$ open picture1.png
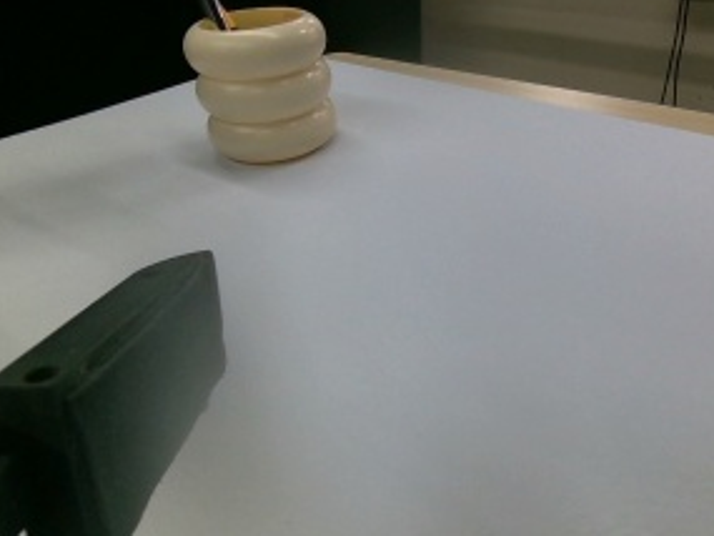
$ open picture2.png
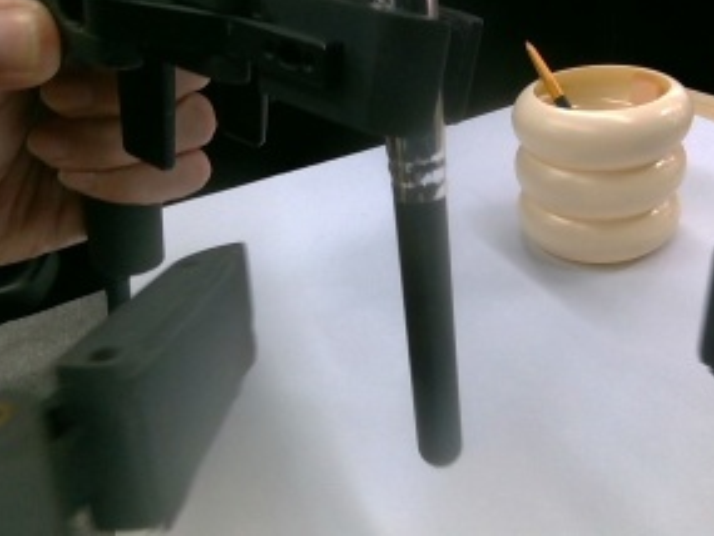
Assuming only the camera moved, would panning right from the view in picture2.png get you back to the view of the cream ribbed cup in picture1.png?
yes
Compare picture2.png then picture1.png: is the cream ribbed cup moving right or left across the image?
left
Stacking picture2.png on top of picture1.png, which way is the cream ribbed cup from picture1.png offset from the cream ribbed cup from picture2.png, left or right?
left
